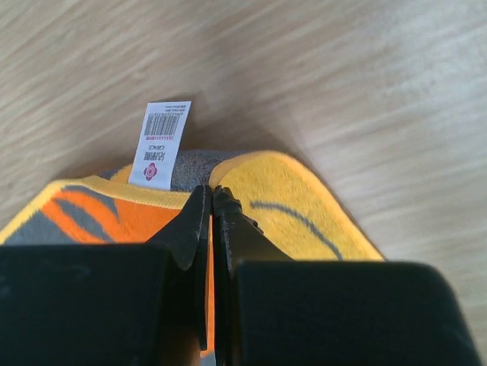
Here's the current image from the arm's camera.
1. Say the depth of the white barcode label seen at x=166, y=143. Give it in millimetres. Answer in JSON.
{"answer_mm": 184}
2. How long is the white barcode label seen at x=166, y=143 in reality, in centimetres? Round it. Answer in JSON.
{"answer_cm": 5}
